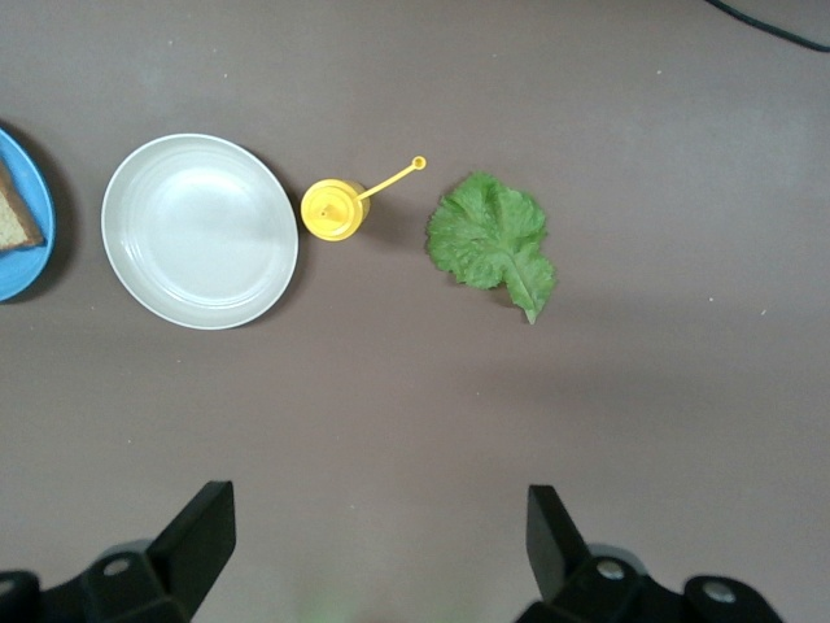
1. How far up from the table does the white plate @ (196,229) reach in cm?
I'd say 2.3 cm.
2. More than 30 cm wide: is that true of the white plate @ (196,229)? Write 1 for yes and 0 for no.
0
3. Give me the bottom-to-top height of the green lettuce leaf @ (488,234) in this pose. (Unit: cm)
It's 2.8 cm tall.
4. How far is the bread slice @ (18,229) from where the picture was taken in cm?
Roughly 50.8 cm from the viewpoint.
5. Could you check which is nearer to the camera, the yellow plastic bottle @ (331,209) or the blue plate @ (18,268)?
The yellow plastic bottle is closer.
